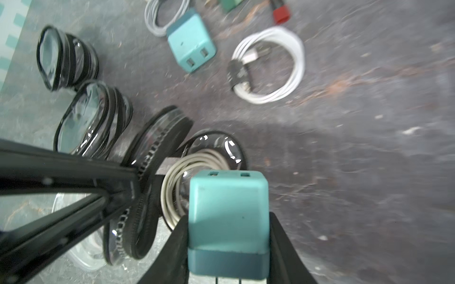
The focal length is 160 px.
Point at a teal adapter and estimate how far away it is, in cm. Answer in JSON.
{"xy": [193, 48], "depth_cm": 16.1}
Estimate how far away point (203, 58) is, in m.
0.176
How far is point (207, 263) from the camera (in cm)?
7.8
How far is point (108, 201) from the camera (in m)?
0.075
